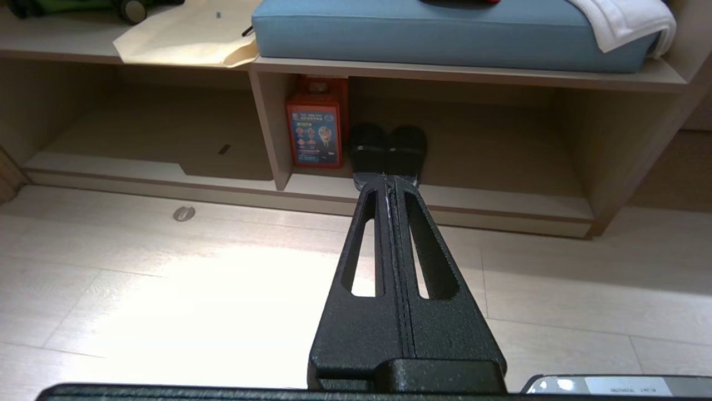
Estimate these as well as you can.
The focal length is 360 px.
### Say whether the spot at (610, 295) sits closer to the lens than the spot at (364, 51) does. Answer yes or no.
No.

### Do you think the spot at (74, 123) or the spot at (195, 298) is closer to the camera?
The spot at (195, 298).

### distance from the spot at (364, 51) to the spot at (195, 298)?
25.8 in.

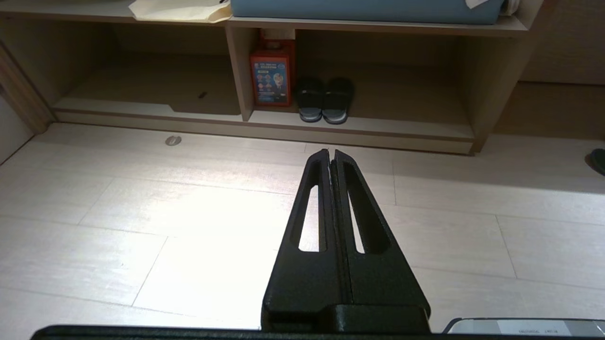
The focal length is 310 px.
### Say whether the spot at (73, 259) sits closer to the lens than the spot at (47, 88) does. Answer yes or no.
Yes.

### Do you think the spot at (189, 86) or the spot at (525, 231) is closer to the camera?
The spot at (525, 231).

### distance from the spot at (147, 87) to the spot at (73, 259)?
29.7 in.

